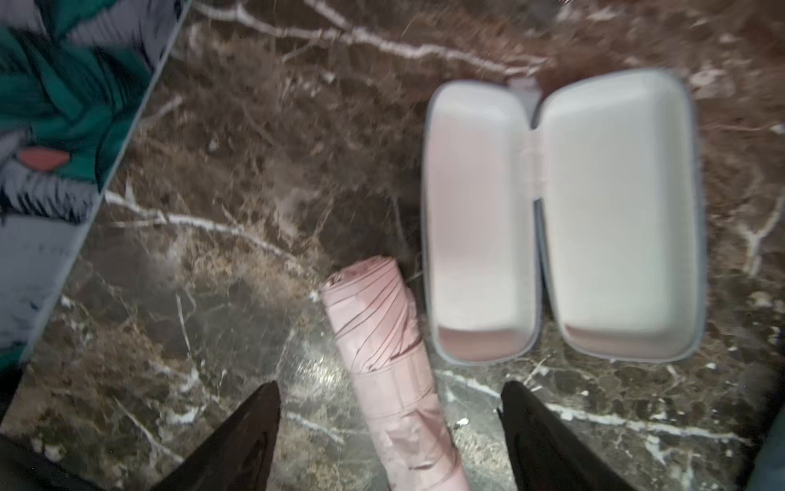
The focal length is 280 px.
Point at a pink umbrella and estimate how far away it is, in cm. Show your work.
Pixel: (382, 352)
Endpoints: (355, 395), (431, 370)
Apparent size = sqrt((431 - 355)^2 + (395 - 370)^2) = 80 px
True size ≈ 5.1 cm
Depth = focal length * true size / apparent size = 280 * 5.1 / 80 = 17.9 cm
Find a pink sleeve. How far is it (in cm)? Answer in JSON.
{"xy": [397, 377], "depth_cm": 16.6}
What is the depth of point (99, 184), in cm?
22.8
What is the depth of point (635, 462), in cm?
20.2
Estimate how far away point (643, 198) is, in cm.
19.9
